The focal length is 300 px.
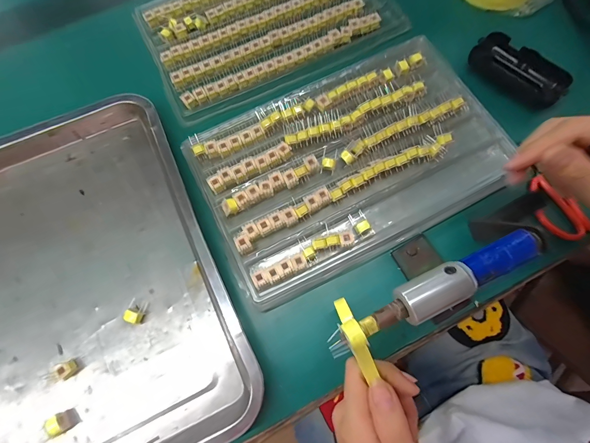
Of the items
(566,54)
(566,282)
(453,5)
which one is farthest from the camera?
(566,282)

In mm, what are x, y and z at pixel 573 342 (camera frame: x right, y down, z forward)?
(502, 218, 546)

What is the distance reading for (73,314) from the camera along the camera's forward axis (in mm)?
311

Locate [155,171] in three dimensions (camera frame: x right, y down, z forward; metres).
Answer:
(-0.166, -0.060, 0.359)

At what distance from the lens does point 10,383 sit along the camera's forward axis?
291mm

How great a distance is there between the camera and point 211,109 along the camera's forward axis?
380 mm

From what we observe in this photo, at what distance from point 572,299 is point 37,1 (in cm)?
112.6

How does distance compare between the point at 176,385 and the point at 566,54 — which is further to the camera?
the point at 566,54

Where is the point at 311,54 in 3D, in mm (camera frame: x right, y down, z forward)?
(21, -212, 385)

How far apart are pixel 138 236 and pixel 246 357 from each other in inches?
7.04

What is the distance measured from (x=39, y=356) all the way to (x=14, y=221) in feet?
0.51

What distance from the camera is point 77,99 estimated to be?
653mm

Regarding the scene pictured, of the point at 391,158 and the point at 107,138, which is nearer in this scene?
the point at 391,158

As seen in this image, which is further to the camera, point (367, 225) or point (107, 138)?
point (107, 138)

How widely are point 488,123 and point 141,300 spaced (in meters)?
0.42

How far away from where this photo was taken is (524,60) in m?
0.36

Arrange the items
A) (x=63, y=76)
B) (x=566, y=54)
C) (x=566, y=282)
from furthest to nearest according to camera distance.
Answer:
1. (x=63, y=76)
2. (x=566, y=282)
3. (x=566, y=54)

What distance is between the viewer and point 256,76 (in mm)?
377

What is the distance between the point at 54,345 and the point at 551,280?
76.4 cm

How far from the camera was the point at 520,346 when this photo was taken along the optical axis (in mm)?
432

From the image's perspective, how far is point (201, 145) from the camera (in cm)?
33.4

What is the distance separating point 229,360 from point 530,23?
573 mm

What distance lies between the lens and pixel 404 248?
314 mm
